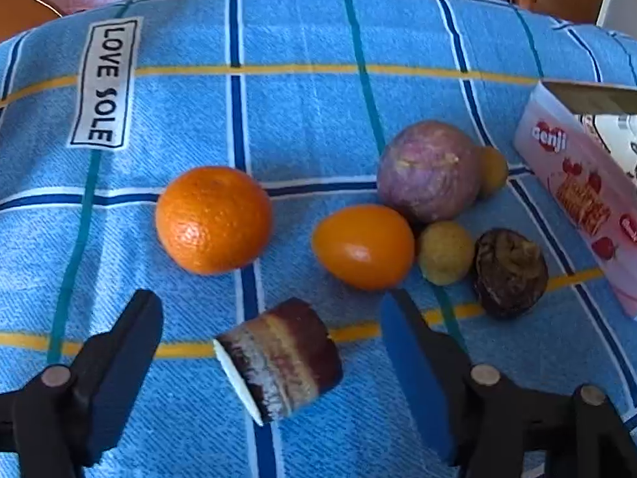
<question>Would a hand coming straight in from the left edge of the frame pass the smaller orange located at (365, 243)'s horizontal position before reaching the larger orange located at (214, 217)'s?</question>
<answer>no</answer>
<question>A pointer held at the larger orange located at (214, 217) should indicate the purple fruit located at (431, 164). Which way in the image does it aim horizontally, left or right?</question>
<answer>right</answer>
